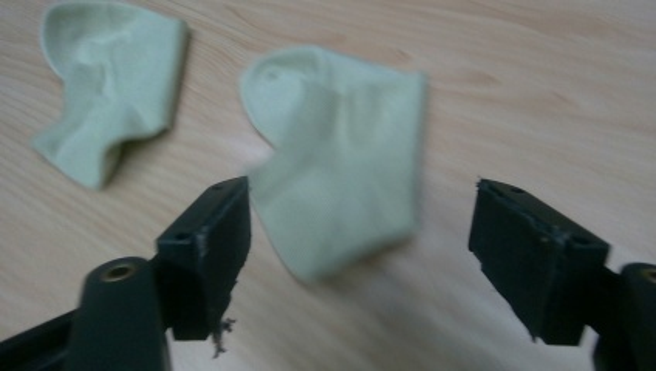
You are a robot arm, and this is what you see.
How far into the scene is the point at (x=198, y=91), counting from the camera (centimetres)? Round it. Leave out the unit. 20
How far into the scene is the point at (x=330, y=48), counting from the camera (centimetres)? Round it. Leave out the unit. 21
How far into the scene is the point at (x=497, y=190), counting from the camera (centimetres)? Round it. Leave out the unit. 9
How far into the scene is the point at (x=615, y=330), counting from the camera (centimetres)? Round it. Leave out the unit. 6
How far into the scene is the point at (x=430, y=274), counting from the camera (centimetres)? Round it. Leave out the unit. 14
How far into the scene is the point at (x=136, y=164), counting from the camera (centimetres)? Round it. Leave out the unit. 18
